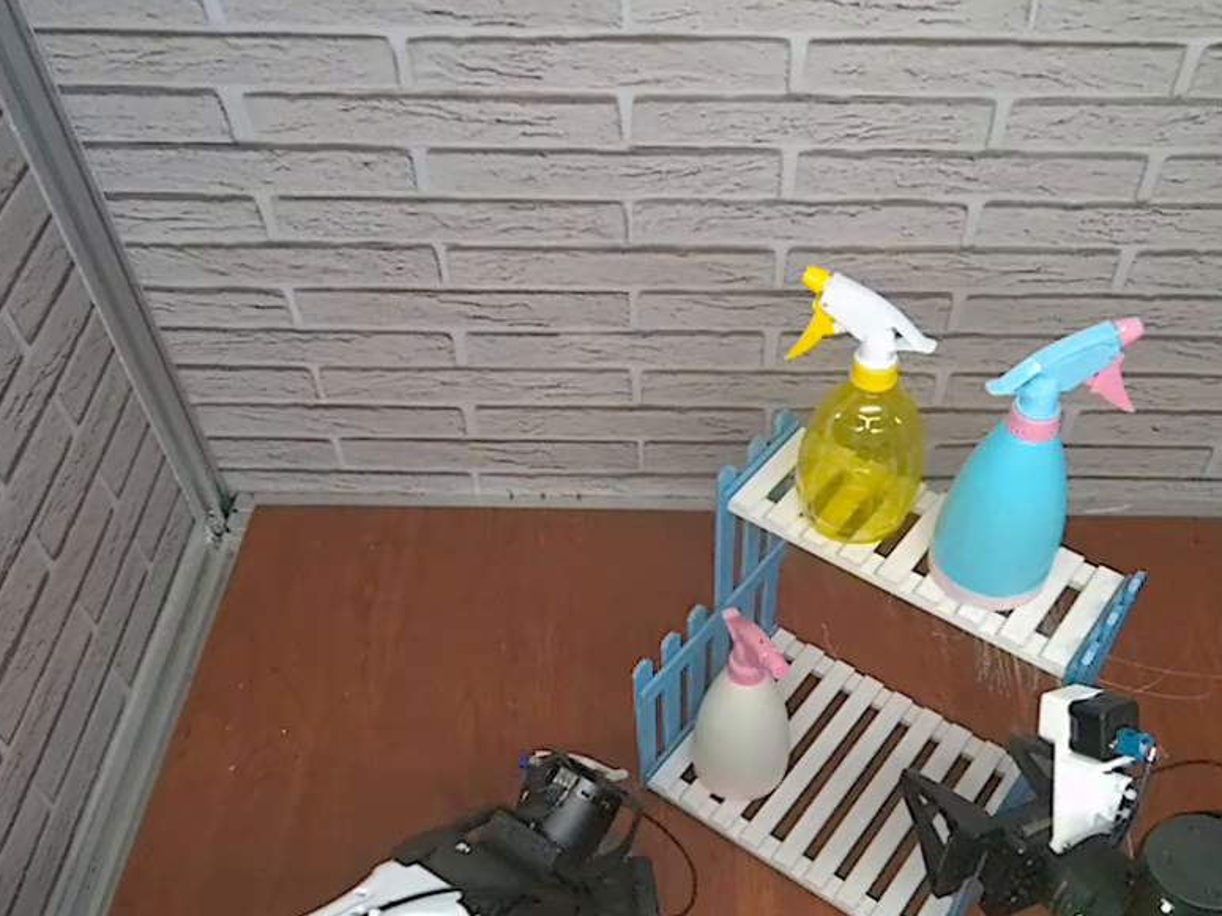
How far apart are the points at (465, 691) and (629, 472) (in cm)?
31.4
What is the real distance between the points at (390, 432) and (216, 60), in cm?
38.6
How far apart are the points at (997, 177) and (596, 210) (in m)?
0.347
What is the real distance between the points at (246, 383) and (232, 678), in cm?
30.1
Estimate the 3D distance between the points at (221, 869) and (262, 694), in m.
0.188
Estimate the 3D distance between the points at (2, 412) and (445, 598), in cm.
41.7
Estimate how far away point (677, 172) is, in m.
0.977
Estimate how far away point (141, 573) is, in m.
1.134
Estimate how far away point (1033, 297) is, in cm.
107.4
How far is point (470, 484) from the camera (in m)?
1.251
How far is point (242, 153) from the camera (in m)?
0.963
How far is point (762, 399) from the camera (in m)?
1.154
